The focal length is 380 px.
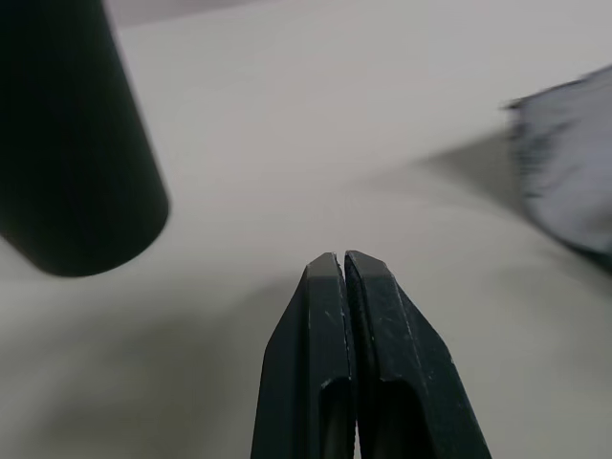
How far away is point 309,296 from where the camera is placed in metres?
0.071

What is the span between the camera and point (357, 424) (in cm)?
6.5

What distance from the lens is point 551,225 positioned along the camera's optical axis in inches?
6.00

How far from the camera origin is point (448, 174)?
176 millimetres

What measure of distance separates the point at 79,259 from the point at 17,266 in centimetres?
3.1

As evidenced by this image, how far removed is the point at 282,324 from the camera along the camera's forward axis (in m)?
0.070

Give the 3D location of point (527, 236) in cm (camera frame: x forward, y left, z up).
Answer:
(15.0, -8.8, -0.2)

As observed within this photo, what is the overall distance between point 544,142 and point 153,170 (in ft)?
0.524

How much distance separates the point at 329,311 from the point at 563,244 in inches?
4.87

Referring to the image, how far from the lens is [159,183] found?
0.529 feet

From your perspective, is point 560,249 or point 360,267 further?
point 560,249

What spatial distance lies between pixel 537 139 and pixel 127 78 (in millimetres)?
159

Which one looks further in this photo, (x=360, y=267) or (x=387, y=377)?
(x=360, y=267)

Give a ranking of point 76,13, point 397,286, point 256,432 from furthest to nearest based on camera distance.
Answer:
point 76,13
point 397,286
point 256,432

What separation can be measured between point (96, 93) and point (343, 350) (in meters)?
0.108

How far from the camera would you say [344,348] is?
6.2 cm

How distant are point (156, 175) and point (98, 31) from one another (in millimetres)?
60

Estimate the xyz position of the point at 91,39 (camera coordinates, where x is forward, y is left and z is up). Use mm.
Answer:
(109, 62, 56)

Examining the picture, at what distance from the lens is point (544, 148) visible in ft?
0.504

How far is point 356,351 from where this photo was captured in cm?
6.7

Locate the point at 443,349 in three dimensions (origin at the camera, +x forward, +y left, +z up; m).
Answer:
(0.064, -0.023, -0.020)

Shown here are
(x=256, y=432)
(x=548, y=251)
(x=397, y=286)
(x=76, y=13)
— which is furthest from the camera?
(x=548, y=251)
